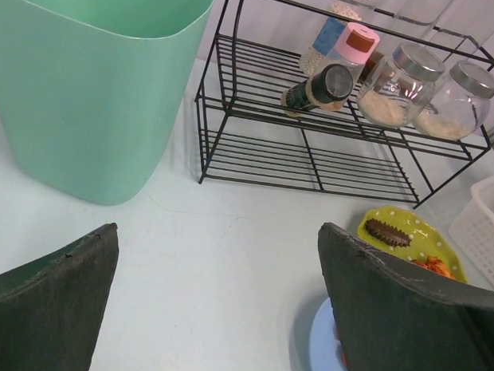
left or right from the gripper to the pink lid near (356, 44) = right
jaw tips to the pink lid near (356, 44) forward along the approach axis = 33.2 centimetres
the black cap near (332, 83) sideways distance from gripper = right 12.3 centimetres
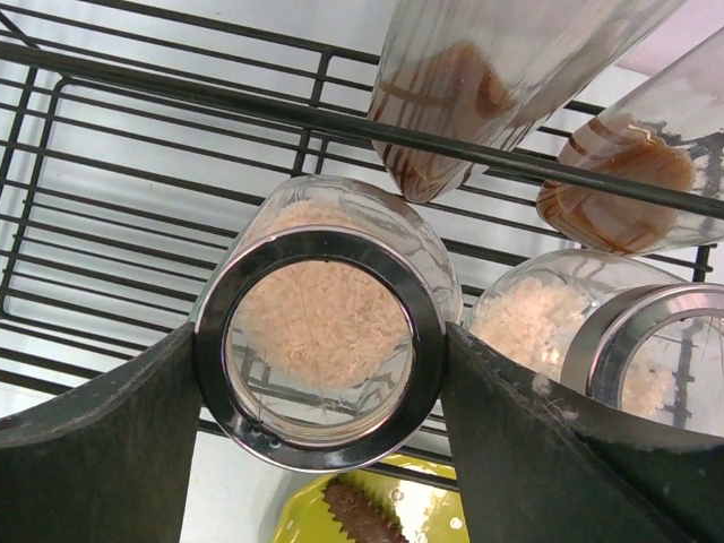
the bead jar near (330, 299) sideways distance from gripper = right 0.3 centimetres
